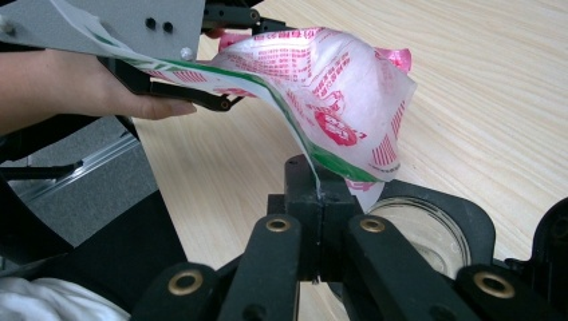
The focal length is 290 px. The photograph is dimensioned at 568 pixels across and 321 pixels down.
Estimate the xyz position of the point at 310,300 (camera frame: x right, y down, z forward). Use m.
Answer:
(0.020, 0.106, 0.219)

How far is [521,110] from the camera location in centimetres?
27.1

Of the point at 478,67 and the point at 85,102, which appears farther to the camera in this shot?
the point at 478,67

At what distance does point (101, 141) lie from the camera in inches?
52.31

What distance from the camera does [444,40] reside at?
0.34 m

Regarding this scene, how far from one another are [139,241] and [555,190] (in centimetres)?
42.9

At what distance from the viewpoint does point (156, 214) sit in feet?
1.29

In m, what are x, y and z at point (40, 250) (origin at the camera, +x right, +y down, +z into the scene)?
(-0.354, 0.133, 0.422)

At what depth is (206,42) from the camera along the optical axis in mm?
456

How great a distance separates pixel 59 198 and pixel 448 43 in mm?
1425

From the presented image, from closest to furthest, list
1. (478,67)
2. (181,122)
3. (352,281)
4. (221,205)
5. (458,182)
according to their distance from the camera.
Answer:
(352,281), (458,182), (221,205), (478,67), (181,122)

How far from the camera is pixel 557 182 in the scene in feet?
0.75

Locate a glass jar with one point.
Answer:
(419, 232)

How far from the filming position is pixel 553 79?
0.925 feet

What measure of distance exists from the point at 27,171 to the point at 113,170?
0.32m

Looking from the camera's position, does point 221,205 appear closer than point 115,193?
Yes

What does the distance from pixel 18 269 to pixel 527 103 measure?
0.57 metres

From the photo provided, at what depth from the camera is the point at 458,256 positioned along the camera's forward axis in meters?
0.15
